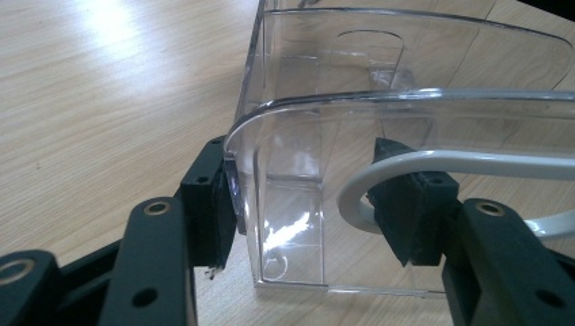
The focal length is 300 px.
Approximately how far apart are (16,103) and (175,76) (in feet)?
0.436

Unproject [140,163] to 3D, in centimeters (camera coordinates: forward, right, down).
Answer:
(22.3, -11.2, 0.0)

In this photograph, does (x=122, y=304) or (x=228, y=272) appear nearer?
(x=122, y=304)

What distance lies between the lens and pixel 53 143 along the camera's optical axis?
0.229 metres

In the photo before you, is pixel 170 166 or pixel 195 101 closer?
pixel 170 166

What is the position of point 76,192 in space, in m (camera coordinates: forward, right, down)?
(0.205, -0.148, 0.020)

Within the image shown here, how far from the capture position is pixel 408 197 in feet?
0.276

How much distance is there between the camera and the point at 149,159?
226 millimetres

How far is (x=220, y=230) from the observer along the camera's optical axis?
0.081 m

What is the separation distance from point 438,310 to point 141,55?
0.340 m

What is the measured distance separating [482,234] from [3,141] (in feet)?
1.021

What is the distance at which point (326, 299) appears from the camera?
173 millimetres

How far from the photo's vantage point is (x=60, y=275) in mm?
62

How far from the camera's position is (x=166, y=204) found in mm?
76

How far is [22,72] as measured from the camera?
10.90 inches

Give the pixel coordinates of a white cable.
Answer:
(441, 162)

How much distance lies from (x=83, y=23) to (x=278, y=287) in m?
0.362

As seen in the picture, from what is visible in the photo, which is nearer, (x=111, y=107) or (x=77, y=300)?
(x=77, y=300)

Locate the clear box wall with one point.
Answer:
(247, 197)
